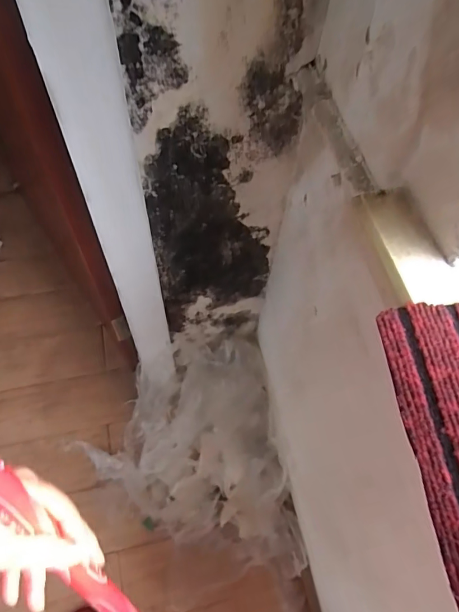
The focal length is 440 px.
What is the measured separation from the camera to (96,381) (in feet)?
3.922

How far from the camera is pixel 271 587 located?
97.6 centimetres

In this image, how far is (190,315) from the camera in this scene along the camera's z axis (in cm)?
93.5

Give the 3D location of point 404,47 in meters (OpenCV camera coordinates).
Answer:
(0.135, -0.200, 0.339)

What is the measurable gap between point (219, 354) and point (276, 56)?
717 millimetres

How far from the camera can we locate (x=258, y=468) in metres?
0.976

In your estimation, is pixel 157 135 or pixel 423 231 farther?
pixel 157 135

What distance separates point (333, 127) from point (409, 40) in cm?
13.6

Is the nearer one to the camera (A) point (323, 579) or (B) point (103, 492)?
(A) point (323, 579)

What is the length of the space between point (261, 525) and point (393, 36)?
935 mm

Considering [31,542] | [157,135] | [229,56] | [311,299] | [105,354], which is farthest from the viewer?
[105,354]

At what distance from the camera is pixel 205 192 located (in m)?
0.635

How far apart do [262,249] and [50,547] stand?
1.926 ft

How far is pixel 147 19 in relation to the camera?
41.4 cm

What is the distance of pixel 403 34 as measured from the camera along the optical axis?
337mm

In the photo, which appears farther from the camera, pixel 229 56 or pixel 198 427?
pixel 198 427

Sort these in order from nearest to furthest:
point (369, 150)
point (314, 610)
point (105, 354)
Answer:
point (369, 150) → point (314, 610) → point (105, 354)

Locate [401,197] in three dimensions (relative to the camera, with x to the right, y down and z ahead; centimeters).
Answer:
(13.8, -8.8, 35.2)

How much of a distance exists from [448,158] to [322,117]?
0.643ft

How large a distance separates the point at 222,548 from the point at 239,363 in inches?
16.48

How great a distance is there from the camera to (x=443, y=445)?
0.259 m

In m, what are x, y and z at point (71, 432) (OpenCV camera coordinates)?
(-0.397, 0.318, 1.102)

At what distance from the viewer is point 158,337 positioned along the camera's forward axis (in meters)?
0.947
